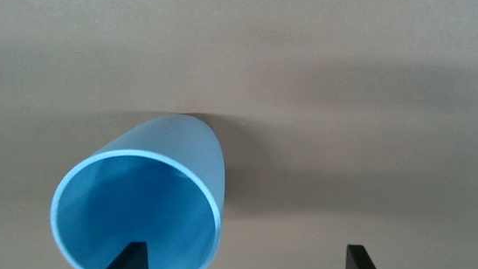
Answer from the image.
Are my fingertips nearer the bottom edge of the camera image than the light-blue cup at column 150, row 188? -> Yes.
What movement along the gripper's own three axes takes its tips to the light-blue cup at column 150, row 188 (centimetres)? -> 7.5 cm to the left, 0.9 cm up and 7.8 cm forward in the hand's frame.
